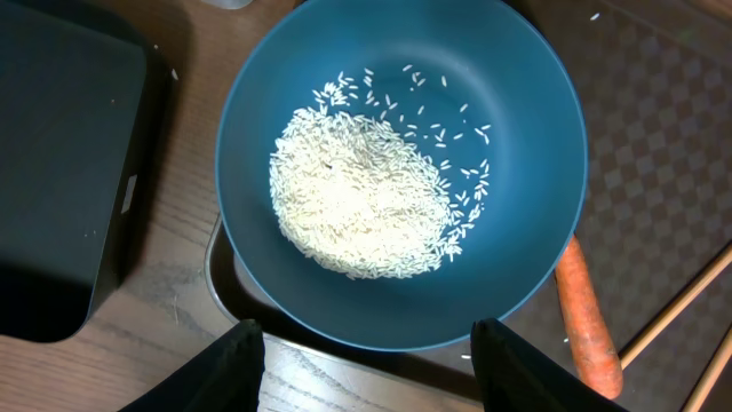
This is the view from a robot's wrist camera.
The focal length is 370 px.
The depth of the spot at pixel (397, 116) is 9 in.
Relative to the camera, the spot at pixel (6, 348) sits at a depth of 10 in.
Seen from the camera, the spot at pixel (355, 33) lies at a depth of 8 in.
The range from the camera to the spot at pixel (174, 345) is 10 in.
In camera coordinates, the spot at pixel (510, 181) has a depth of 10 in.
Relative to the camera, the spot at pixel (301, 168) sits at a depth of 9 in.
The distance of the spot at pixel (536, 245) from the spot at pixel (6, 348) is about 14 in.
Taking depth into account, the spot at pixel (301, 168) and the spot at pixel (397, 116) are 3 in apart.
